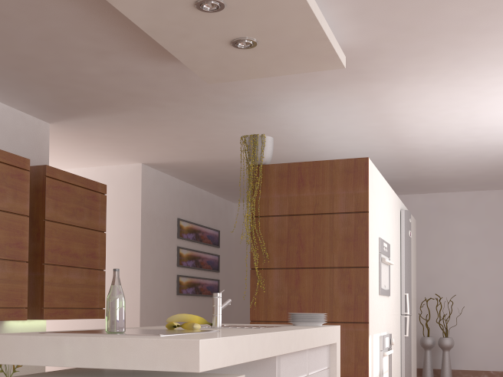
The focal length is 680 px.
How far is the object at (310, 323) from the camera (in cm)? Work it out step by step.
Endpoints: (291, 324), (325, 323)
Physical span ≈ 19.8 cm
Apparent span = √((325 - 291)² + (324 - 323)²) = 34 px
Distance = focal length × physical span / apparent span = 680 × 19.8 / 34 = 396.0 cm
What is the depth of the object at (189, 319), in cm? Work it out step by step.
Endpoints: (166, 321), (210, 323)
Physical span ≈ 19.5 cm
Apparent span = √((210 - 166)² + (323 - 321)²) = 44 px
Distance = focal length × physical span / apparent span = 680 × 19.5 / 44 = 301.4 cm
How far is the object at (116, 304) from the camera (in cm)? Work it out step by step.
Endpoints: (115, 268), (115, 332)
Physical span ≈ 23.1 cm
Apparent span = 332 - 268 = 64 px
Distance = focal length × physical span / apparent span = 680 × 23.1 / 64 = 245.4 cm
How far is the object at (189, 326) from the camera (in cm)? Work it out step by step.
Endpoints: (181, 324), (201, 327)
Physical span ≈ 8.7 cm
Apparent span = √((201 - 181)² + (327 - 324)²) = 20 px
Distance = focal length × physical span / apparent span = 680 × 8.7 / 20 = 295.8 cm
